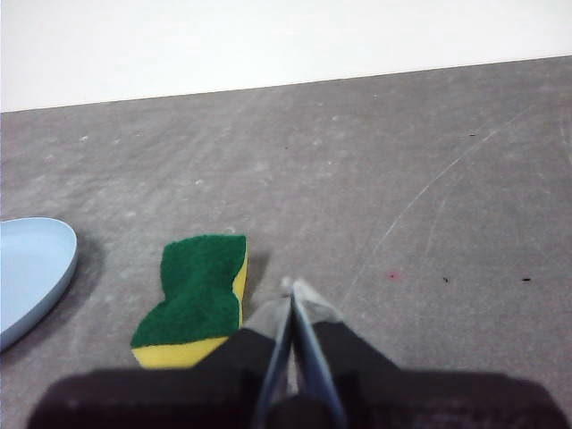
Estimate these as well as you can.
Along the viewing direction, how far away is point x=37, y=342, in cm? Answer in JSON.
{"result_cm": 30.0}
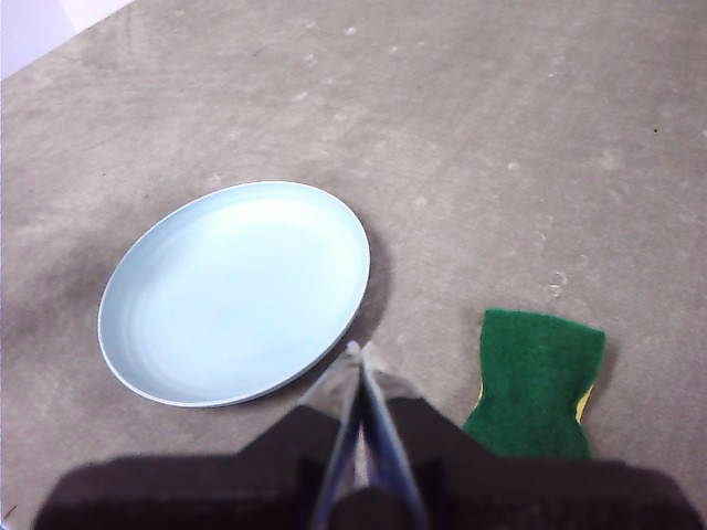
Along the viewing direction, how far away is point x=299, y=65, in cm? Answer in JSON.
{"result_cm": 58.9}
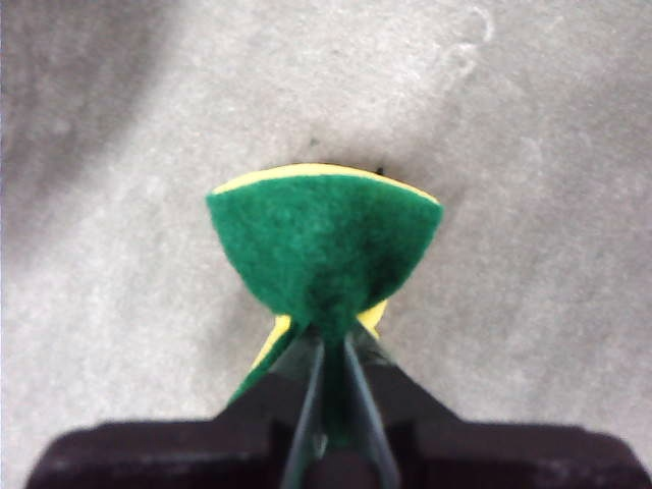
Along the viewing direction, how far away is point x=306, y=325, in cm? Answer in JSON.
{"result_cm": 12.4}
